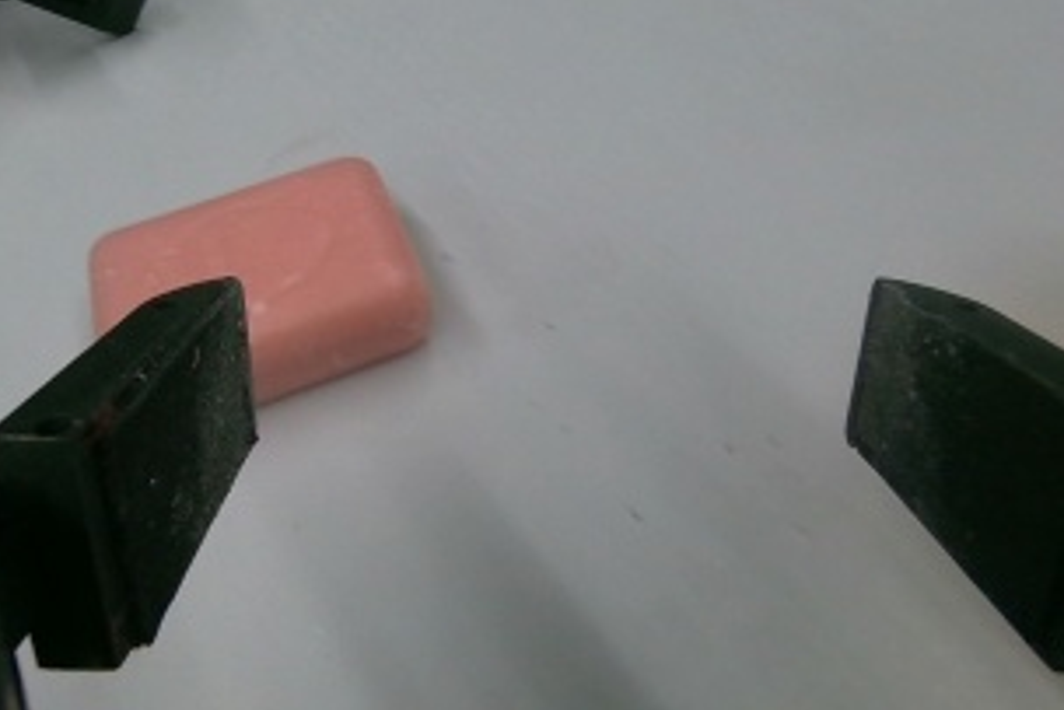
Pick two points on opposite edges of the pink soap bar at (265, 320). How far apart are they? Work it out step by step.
Real span: about 5.2 cm
Endpoints: (225, 199), (289, 391)
Apparent span = sqrt((289 - 225)^2 + (391 - 199)^2) = 202 px
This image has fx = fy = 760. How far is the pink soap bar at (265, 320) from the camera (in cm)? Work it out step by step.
Depth = focal length * real span / apparent span = 760 * 5.2 / 202 = 19.6 cm
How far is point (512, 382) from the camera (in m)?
0.19
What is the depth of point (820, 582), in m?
0.16
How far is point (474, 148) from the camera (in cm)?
23.8
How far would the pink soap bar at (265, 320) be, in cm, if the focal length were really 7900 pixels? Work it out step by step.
Depth = focal length * real span / apparent span = 7900 * 5.2 / 202 = 203.4 cm
